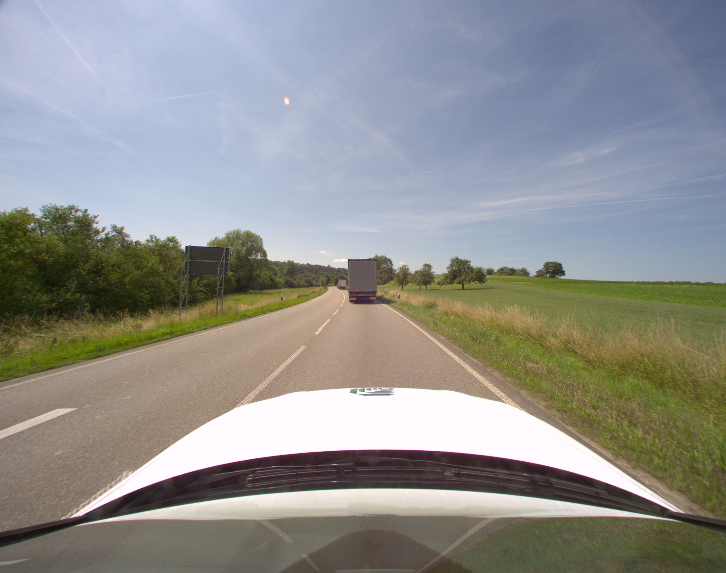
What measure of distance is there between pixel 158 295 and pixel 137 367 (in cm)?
1946

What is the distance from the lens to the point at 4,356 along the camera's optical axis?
6.31 meters

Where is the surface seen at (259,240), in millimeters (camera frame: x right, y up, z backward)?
(-26271, 10685, -65872)

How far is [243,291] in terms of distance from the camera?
2505 inches

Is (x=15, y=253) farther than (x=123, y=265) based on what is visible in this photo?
No

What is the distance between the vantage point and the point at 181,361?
18.6 feet

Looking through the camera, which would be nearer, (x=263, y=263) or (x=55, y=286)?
(x=55, y=286)

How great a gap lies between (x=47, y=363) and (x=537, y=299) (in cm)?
3408

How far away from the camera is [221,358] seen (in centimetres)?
588

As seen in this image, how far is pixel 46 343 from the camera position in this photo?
702 centimetres

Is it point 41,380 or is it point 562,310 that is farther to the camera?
point 562,310

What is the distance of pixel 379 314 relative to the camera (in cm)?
1500

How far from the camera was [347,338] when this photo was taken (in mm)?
8026

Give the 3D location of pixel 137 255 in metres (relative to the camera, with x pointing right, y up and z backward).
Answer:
(-14.77, 1.85, -17.38)

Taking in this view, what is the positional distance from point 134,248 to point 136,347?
16760 millimetres

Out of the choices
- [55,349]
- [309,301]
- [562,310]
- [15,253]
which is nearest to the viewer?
[55,349]

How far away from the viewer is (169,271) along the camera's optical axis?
24393mm

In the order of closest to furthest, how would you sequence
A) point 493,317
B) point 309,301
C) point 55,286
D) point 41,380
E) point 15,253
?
point 41,380 < point 493,317 < point 15,253 < point 55,286 < point 309,301

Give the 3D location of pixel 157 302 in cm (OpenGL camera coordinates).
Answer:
(-1734, -145, -2234)

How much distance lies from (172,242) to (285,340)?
19.3 m

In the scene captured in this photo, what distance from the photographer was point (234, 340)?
26.2 ft

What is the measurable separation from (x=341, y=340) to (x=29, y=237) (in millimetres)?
13413

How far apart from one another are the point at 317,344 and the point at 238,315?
831 cm
